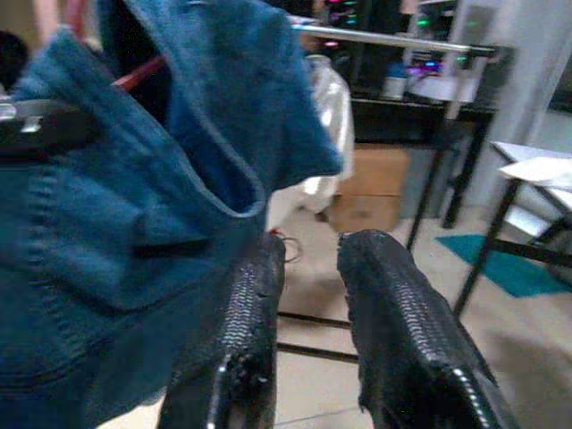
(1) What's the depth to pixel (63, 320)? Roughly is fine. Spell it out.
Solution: Twenty-five centimetres
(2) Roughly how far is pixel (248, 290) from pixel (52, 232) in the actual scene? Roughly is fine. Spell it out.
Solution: Twenty centimetres
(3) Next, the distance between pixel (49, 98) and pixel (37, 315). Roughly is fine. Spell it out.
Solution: Fourteen centimetres
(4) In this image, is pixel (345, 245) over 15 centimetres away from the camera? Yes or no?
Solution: No
